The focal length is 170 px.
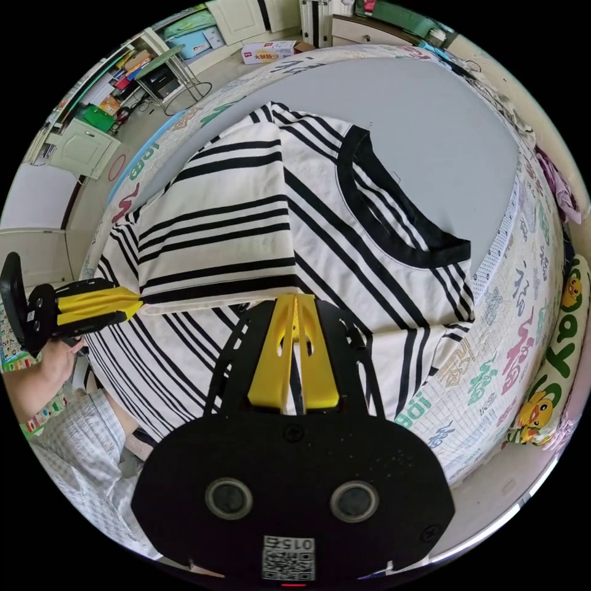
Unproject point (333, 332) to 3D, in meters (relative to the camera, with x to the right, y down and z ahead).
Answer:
(0.018, 0.016, 0.086)

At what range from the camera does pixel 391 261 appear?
6.83 inches

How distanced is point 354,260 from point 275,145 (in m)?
0.167

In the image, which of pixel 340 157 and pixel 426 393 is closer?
pixel 340 157

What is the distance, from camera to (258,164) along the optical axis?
0.529 ft

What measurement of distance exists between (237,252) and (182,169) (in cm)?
15.2

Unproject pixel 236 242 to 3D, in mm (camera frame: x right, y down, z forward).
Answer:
(-67, -64, 177)

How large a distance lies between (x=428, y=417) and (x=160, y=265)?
1.601ft

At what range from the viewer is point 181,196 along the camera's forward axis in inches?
6.64

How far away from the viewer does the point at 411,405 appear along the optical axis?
21.3 centimetres

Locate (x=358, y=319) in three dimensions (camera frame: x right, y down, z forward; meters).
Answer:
(0.068, 0.021, 0.185)

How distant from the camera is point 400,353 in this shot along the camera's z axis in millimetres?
186

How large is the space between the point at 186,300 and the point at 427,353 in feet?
1.047

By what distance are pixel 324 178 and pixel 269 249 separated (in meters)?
0.102

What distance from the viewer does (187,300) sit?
18.8cm

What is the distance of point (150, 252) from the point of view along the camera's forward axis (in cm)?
18.1

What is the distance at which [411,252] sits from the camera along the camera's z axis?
17.0 cm

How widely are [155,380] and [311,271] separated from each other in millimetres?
299

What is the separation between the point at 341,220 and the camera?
0.557 feet
